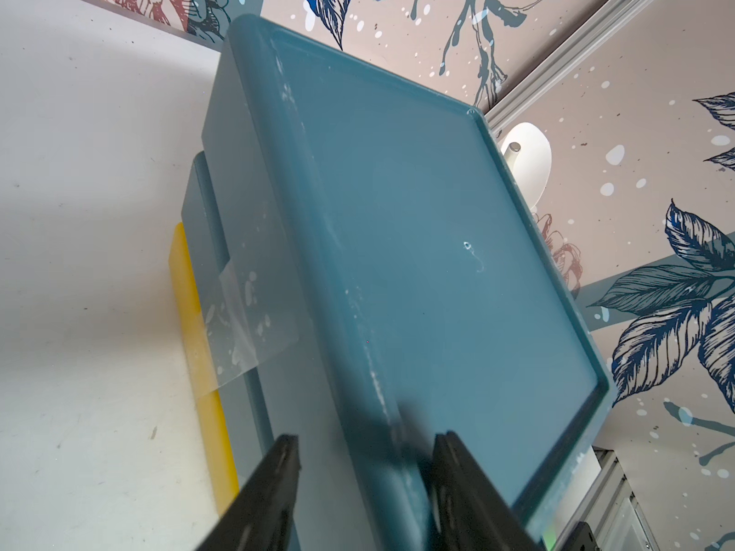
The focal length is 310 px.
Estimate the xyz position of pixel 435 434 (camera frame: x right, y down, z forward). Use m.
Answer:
(0.020, 0.044, 0.092)

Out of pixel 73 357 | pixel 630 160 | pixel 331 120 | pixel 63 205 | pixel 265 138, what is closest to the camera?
pixel 265 138

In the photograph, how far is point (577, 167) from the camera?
25.81 inches

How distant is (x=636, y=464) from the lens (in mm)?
617

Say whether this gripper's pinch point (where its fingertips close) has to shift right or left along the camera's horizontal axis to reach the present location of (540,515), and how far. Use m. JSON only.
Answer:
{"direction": "right", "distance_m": 0.062}

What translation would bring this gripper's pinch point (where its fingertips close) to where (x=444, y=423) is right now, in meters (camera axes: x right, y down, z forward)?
(0.026, -0.002, 0.010)

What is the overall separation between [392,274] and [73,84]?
1.239 ft

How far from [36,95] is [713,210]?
0.90m

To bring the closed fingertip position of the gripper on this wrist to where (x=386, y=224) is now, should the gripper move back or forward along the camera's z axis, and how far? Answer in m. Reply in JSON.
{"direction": "forward", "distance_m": 0.033}

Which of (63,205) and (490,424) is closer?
(490,424)

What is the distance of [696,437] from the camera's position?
54.9cm

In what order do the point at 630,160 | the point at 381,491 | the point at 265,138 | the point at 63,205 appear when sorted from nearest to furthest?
the point at 381,491 < the point at 265,138 < the point at 63,205 < the point at 630,160

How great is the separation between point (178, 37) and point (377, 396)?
49.4cm

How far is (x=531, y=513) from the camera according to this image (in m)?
0.11

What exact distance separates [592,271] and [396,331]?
712mm

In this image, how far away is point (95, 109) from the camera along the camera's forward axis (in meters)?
0.29

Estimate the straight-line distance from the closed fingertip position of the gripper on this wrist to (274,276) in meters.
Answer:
0.06

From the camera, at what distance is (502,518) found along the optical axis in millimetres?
63

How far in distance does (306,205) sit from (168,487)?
0.785ft

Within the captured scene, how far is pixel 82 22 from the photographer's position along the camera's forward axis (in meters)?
0.32

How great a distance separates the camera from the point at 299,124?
0.12m

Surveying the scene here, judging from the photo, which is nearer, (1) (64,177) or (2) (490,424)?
(2) (490,424)

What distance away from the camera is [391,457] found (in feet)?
0.27

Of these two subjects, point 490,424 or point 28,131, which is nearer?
point 490,424

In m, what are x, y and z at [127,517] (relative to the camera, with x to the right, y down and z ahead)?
(-0.160, 0.151, 0.208)

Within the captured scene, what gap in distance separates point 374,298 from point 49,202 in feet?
0.98

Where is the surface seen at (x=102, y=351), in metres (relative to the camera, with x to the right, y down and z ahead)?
(-0.199, 0.053, 0.232)
